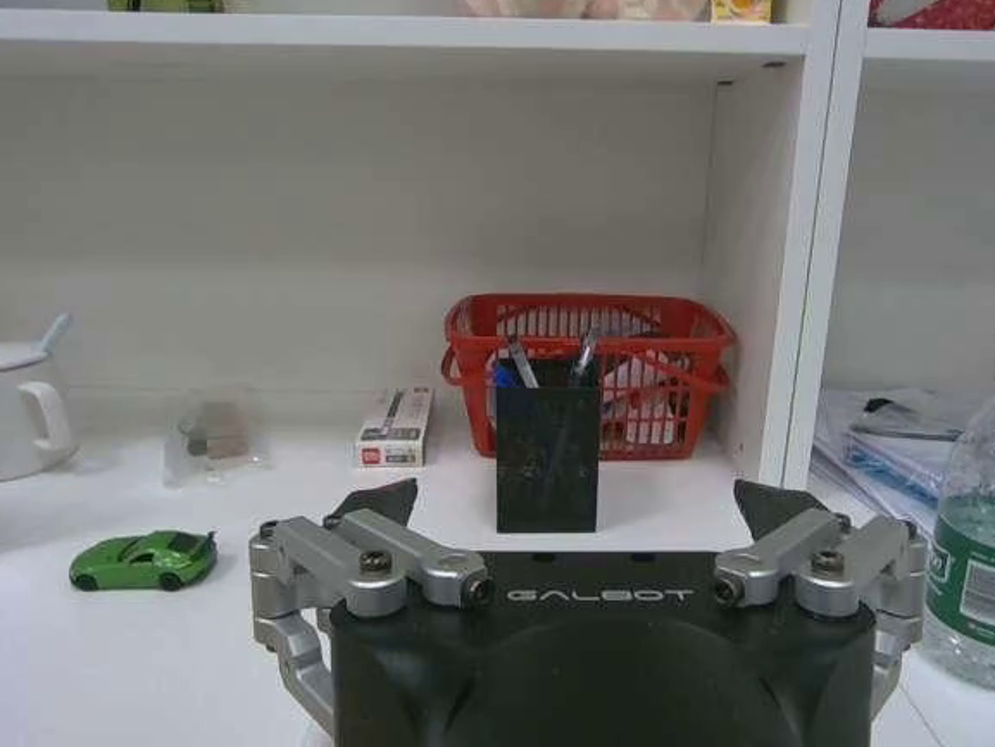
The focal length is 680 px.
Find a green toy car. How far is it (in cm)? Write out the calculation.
Pixel: (166, 561)
Edges: (73, 561), (214, 561)
Span in the image = 214 − 73 = 141 px
Actual span ≈ 8.3 cm
Depth = focal length × actual span ÷ span in the image = 680 × 8.3 ÷ 141 = 40.0 cm
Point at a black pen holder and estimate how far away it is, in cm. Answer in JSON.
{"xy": [549, 423], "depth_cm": 46.1}
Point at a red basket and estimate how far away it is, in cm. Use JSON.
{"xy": [661, 345], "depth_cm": 55.1}
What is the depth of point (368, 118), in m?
0.67
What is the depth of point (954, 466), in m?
0.35
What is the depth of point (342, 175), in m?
0.69
